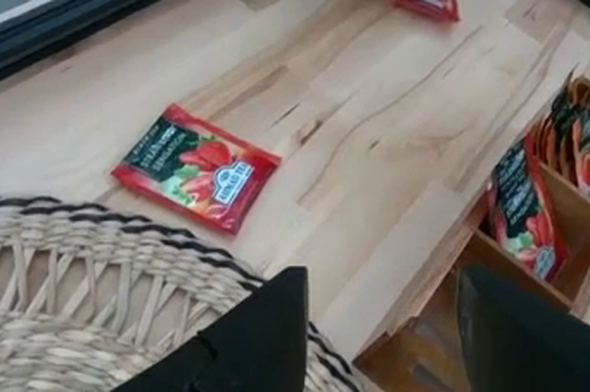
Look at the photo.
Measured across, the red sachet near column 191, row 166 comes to 7.2 centimeters.
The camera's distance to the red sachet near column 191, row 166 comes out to 32.0 centimeters.
